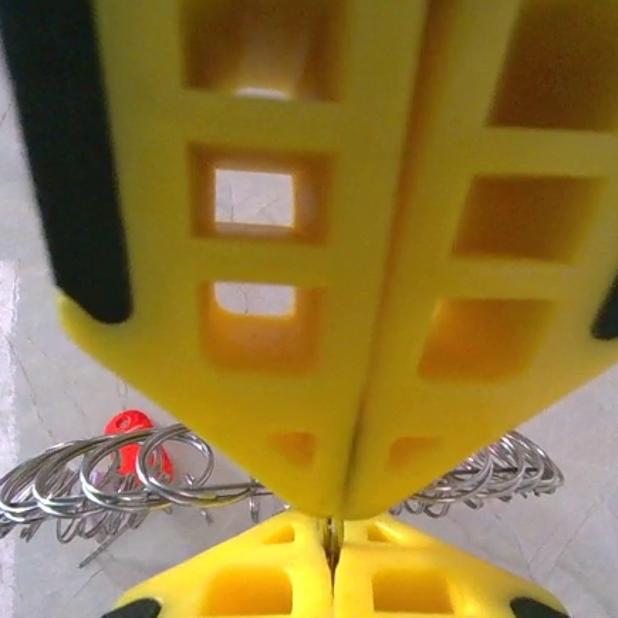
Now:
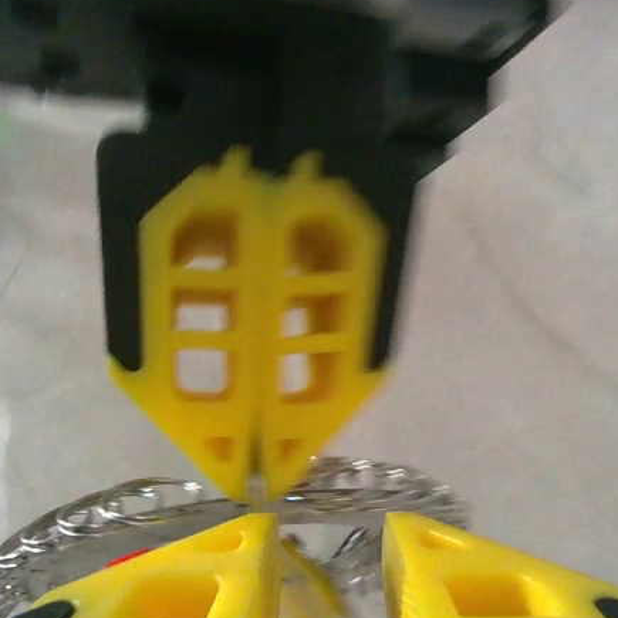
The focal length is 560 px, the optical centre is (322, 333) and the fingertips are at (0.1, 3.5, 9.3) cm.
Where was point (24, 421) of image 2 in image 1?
[27, 288]
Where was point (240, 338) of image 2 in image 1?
[337, 264]
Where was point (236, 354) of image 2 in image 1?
[325, 294]
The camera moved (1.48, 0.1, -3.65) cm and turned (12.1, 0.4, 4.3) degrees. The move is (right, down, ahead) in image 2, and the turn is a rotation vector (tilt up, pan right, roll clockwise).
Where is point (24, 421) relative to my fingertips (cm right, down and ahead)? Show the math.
Match in image 1: (27, 288)
Lens distortion: small
Corrected for the turn = (27, 288) rotated by (-12.1, -0.4, -4.3) degrees = (21, 430)
Shift in y = 430 - 421 = 9 px, too small to triangulate
Estimated depth ~ 30.2 cm
Right of the camera = (x - centre x) * depth / focal length = (24 - 322) * 30.2 / 560 = -16.1 cm
Down from the camera = (y - centre y) * depth / focal length = (421 - 333) * 30.2 / 560 = 4.7 cm
Offset = (right, down, depth) - fingertips = (-16.1, 4.7, 30.2) - (0.1, 3.5, 9.3) = (-16.2, 1.2, 20.9) cm
Between the fingers? no
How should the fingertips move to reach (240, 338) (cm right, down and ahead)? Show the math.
Match in image 1: (337, 264)
Lens distortion: small
Corrected for the turn = (337, 264) rotated by (-12.1, -0.4, -4.3) degrees = (332, 382)
Shift in x = 332 - 240 = 92 px
Pixels from centre = 332 - 322 = 10 px
Depth = (focal length * move right - pixels from centre * move ahead) / shift = (560 * 1.48 - 10 * (-3.65)) / 92 = (828.8 - (-36.5)) / 92 = 865.3 / 92 = 9.4 cm
Right of the camera = (x - centre x) * depth / focal length = (240 - 322) * 9.4 / 560 = -1.4 cm
Down from the camera = (y - centre y) * depth / focal length = (338 - 333) * 9.4 / 560 = 0.1 cm
Offset = (right, down, depth) - fingertips = (-1.4, 0.1, 9.4) - (0.1, 3.5, 9.3) = (-1.5, -3.4, 0.1) cm
Between the fingers? no
